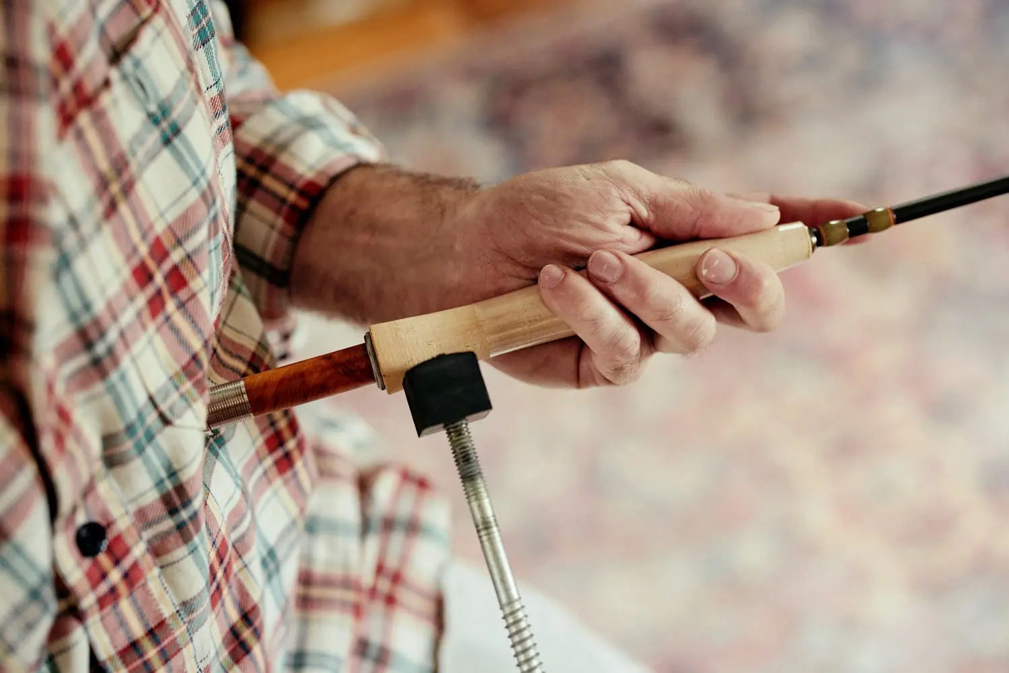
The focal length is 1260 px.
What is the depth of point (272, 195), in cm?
55.4
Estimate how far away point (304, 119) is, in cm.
57.2
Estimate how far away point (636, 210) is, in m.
0.501
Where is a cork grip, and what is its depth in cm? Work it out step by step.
Pixel: (536, 316)
Opposite edges: (375, 358), (808, 234)
Apparent size = √((808 - 375)² + (358 - 234)²) = 450 px
Actual size ≈ 17.0 cm
Distance from the camera = focal length × actual size / apparent size = 1260 × 17.0 / 450 = 47.6 cm
